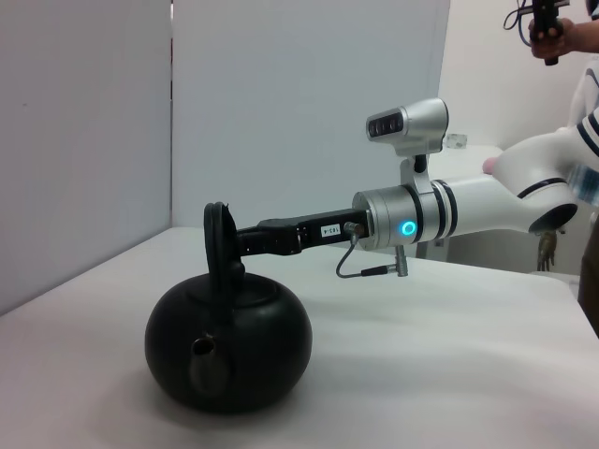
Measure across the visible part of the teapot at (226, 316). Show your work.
Physical size ≈ 12.2 cm
Edges: (171, 288), (309, 358)
Size in the image = √((309 − 171)² + (358 − 288)²) = 155 px
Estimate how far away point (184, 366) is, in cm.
40.8
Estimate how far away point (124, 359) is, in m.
0.519
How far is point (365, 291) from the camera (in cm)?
71.4
